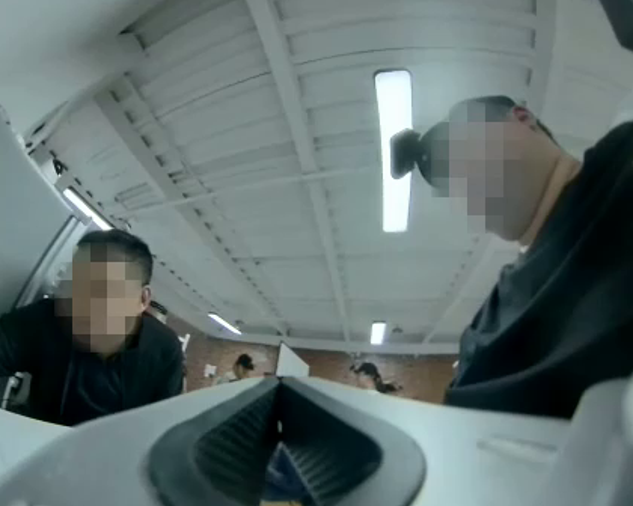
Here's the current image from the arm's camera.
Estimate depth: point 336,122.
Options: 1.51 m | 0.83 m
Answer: 1.51 m
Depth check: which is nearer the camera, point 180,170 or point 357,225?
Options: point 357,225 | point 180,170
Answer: point 180,170
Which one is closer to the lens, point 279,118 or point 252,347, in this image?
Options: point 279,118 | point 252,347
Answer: point 279,118
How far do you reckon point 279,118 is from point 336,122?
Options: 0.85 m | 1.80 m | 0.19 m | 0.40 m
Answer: 0.40 m
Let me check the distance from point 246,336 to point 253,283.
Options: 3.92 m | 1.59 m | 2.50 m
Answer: 1.59 m
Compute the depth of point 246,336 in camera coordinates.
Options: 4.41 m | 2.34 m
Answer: 4.41 m
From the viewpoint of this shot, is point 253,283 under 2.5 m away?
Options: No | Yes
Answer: No
